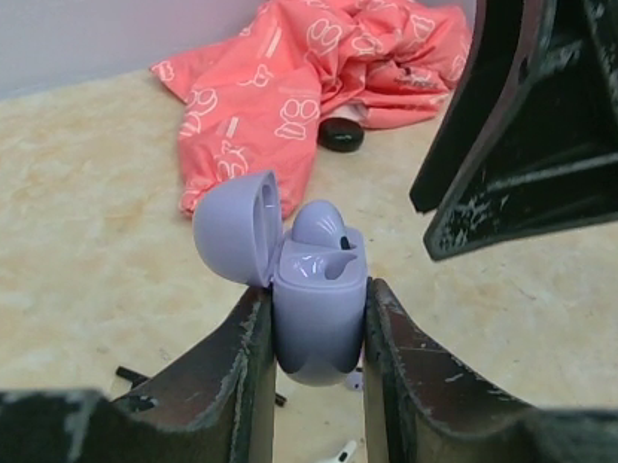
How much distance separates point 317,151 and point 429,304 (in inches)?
9.04

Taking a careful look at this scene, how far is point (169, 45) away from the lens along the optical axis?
729mm

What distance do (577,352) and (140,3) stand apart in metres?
0.58

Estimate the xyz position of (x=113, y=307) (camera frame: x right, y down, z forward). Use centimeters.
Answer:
(-13.0, 5.0, 39.0)

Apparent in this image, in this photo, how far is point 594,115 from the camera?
197 millimetres

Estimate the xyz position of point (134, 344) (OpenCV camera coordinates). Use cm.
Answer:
(-10.9, 7.1, 36.7)

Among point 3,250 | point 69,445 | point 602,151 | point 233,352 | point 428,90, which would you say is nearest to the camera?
point 69,445

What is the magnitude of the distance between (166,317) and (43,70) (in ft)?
1.27

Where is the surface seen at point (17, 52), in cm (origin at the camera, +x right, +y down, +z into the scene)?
(-30.4, -18.7, 60.3)

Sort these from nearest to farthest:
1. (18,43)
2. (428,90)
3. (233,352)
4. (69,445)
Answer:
(69,445) → (233,352) → (18,43) → (428,90)

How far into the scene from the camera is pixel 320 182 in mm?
546

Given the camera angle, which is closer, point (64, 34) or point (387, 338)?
point (387, 338)

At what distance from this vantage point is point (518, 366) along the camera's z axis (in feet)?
1.27

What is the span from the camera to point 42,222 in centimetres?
45.3

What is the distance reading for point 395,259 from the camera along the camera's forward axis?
0.47 m

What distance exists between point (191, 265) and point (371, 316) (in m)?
0.33

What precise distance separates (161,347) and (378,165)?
0.994 ft

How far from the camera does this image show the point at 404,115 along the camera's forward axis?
2.158 ft

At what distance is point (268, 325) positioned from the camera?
11.8 cm

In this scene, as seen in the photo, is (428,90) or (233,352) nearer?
(233,352)

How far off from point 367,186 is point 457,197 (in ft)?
1.09

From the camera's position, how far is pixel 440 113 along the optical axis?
2.292ft
